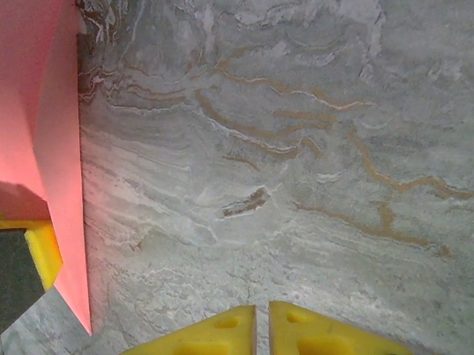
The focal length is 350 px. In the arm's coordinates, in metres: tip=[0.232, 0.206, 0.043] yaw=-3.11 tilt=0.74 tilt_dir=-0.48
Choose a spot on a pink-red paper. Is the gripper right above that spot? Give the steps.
Pink-red paper: at (27, 127)
Going straight down, the gripper lands at: (317, 286)
Offset right in the image ≈ -0.153 m
Offset up in the image ≈ 0.061 m
Image right, in the arm's axes = (cos(yaw), sin(yaw)) = (cos(-3.11), sin(-3.11)) = (-1.000, -0.032)
Image up, in the arm's axes = (-sin(yaw), cos(yaw)) = (0.032, -1.000)
Move = offset right × image right + offset up × image up = -0.153 × (-1.000, -0.032) + 0.061 × (0.032, -1.000) = (0.155, -0.056) m
Target = tip + move = (0.232, 0.206) + (0.155, -0.056) = (0.387, 0.150) m
Distance to move = √(0.155² + (-0.056)²) = 0.165 m
Lined up (within 0.02 m)? 0.165 ≥ 0.02, so no
